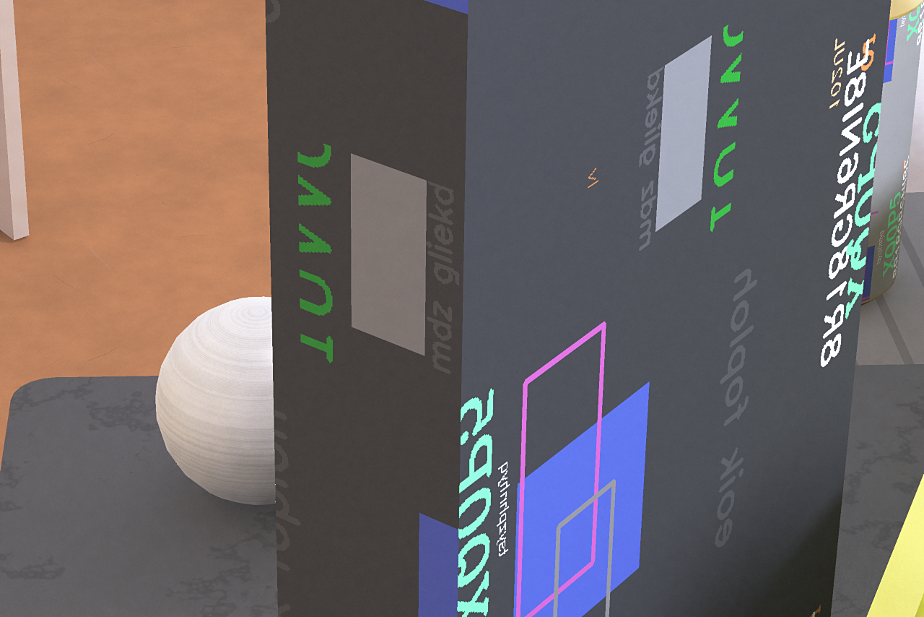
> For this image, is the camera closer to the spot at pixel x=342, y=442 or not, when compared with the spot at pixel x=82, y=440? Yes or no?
yes
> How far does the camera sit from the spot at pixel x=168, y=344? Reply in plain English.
It's 2.210 m away.
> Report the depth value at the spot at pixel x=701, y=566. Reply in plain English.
Somewhere near 0.786 m.
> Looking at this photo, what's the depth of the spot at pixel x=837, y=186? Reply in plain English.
The spot at pixel x=837, y=186 sits about 0.781 m away.
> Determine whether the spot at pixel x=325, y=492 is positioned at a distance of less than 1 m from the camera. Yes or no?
yes
